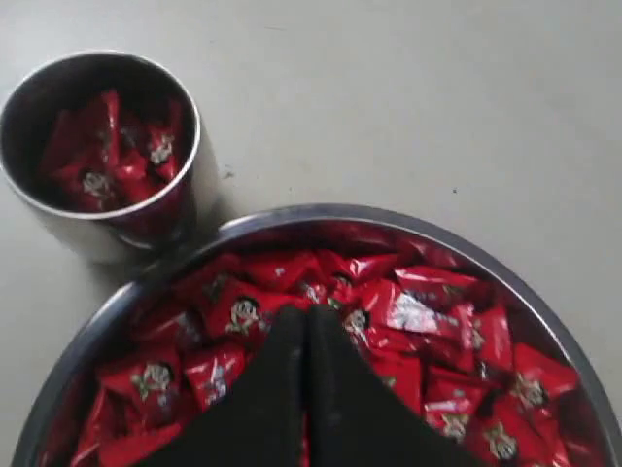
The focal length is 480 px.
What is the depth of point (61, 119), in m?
0.186
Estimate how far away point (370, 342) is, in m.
0.207
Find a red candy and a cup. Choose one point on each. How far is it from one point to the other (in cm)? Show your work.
Red candy: pixel (212, 370), depth: about 19.5 cm
Cup: pixel (146, 228), depth: about 17.0 cm
Offset in the image plane: about 6.1 cm
Depth offset = 19.5 - 17.0 = 2.5 cm
Total distance = sqrt(offset in the image plane^2 + depth offset^2) = sqrt(6.1^2 + 2.5^2) = 6.6 cm
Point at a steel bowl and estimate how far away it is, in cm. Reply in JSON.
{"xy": [588, 422], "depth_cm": 20.3}
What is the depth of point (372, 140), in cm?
26.9
